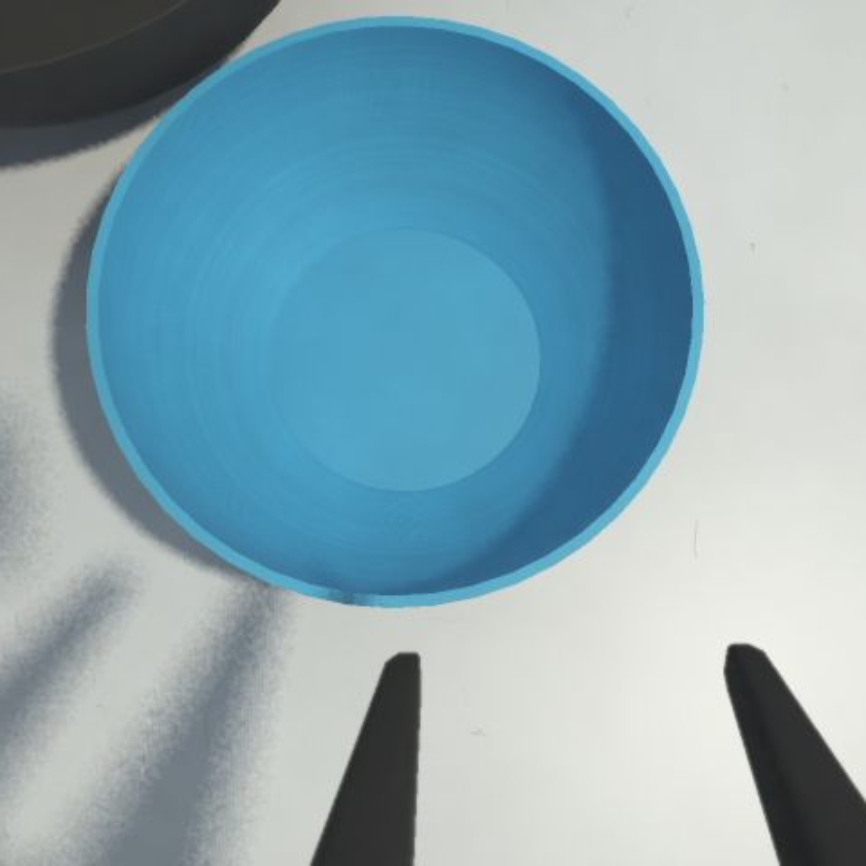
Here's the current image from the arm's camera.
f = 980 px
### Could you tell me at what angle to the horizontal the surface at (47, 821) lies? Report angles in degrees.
0°

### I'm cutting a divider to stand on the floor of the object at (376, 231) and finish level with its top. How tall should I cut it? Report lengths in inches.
2.3 inches

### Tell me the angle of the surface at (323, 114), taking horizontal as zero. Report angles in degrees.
63°

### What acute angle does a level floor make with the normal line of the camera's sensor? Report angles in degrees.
80°

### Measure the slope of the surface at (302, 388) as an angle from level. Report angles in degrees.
0°

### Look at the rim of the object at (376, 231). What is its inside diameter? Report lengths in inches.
5.6 inches

